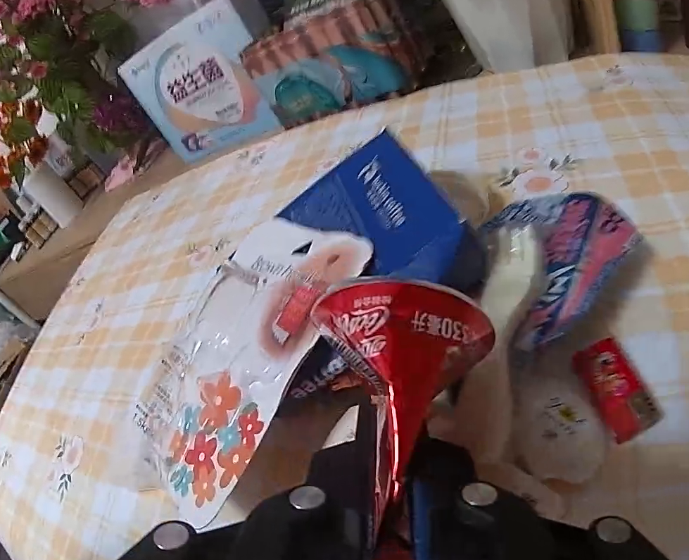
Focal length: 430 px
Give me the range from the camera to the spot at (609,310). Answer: 19 centimetres
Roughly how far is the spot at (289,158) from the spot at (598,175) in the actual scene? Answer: 32 centimetres
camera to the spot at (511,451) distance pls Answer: 15 centimetres
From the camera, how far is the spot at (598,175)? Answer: 25 centimetres
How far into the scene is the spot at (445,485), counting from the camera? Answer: 8 centimetres
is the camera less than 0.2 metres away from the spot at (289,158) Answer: no
